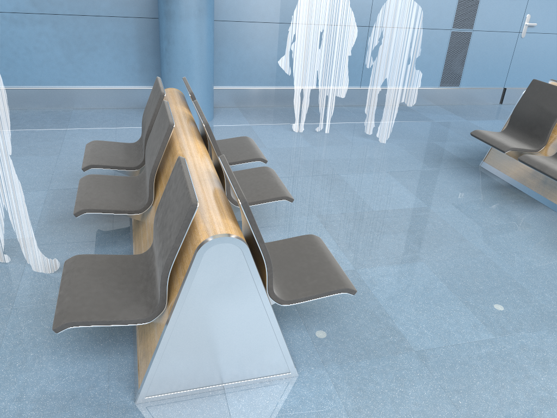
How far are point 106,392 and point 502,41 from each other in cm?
698

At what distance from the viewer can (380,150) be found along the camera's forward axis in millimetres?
5120

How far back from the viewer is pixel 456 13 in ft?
22.5

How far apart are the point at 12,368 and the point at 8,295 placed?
57 centimetres

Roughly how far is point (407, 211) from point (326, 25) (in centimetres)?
228

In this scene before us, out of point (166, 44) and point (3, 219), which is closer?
point (3, 219)

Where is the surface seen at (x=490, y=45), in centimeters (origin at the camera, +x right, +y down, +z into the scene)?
(302, -233, 687)

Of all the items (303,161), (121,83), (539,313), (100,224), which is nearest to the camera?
(539,313)

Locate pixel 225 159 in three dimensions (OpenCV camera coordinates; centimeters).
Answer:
(-24, -22, 219)

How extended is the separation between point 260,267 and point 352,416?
29.5 inches

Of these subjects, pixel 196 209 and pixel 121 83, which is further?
pixel 121 83

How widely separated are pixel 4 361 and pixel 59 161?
2.45 m

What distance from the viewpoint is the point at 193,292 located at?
187cm

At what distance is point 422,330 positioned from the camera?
102 inches

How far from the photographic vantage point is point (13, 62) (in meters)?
5.32

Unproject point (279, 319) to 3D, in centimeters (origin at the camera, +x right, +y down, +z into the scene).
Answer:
(1, 59, 260)

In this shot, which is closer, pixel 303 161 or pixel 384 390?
pixel 384 390

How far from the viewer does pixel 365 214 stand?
377 cm

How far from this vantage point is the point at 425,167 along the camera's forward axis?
4.76m

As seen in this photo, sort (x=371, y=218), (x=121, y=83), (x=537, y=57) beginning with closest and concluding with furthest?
1. (x=371, y=218)
2. (x=121, y=83)
3. (x=537, y=57)

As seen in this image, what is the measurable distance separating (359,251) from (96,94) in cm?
397

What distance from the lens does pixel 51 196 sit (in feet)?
12.1

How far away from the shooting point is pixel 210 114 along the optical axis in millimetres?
5593
